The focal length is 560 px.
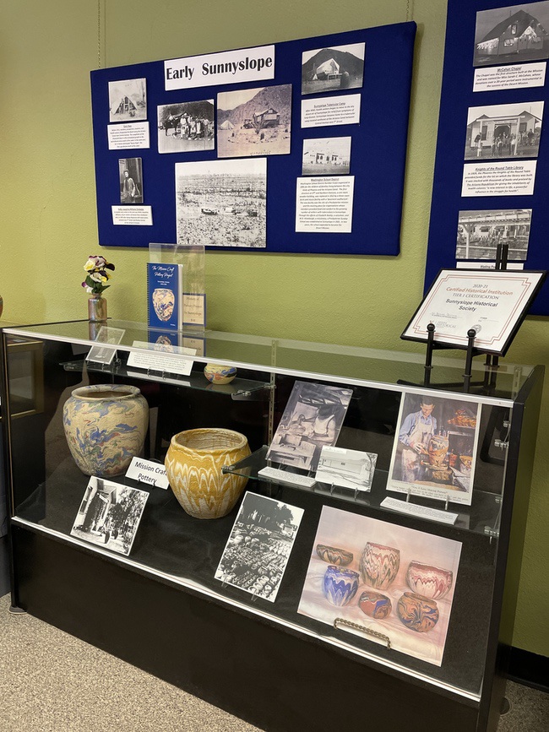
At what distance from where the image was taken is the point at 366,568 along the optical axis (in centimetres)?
156

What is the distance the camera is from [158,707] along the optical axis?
5.64 feet

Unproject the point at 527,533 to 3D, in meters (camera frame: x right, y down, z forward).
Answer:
(0.83, 0.55, 1.84)

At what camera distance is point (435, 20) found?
172cm

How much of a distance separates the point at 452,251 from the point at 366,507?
2.79ft

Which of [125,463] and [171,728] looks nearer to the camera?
[171,728]

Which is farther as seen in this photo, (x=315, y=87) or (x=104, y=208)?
(x=104, y=208)

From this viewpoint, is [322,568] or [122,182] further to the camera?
[122,182]

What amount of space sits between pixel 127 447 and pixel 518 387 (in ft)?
4.37

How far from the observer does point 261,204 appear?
205cm

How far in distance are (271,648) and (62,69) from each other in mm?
2420

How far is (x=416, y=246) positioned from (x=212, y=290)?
2.68 ft

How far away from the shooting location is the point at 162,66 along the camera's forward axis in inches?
85.0

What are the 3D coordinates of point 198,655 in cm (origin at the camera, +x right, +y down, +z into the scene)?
(-23, 90, 174)

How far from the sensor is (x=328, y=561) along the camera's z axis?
1.61 metres

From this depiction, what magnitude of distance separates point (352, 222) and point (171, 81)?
925 mm

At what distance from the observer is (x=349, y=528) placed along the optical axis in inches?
63.2

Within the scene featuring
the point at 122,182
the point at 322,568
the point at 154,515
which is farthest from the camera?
the point at 122,182

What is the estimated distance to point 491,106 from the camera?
1666mm

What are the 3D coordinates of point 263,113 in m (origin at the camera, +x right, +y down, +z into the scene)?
(-0.04, -0.90, 1.99)

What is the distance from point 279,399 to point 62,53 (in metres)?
1.87

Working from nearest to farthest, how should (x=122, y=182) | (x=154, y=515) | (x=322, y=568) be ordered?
1. (x=322, y=568)
2. (x=154, y=515)
3. (x=122, y=182)

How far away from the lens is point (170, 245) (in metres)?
2.06
